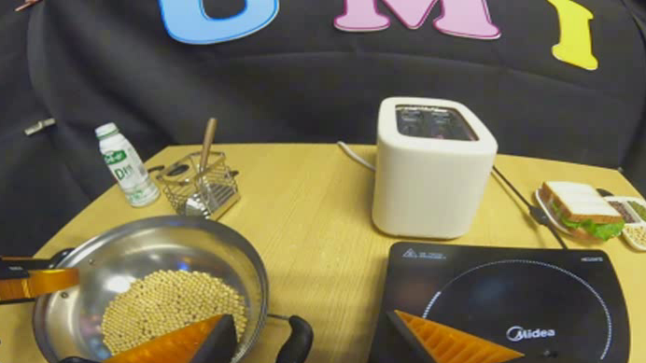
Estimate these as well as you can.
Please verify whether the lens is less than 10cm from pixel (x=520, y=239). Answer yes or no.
No.
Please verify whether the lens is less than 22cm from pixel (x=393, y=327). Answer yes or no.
Yes.
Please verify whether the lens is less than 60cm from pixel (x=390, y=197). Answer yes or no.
Yes.
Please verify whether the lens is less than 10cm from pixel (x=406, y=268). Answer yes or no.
No.
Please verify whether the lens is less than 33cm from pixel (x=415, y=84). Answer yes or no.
No.
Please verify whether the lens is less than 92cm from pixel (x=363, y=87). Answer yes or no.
Yes.
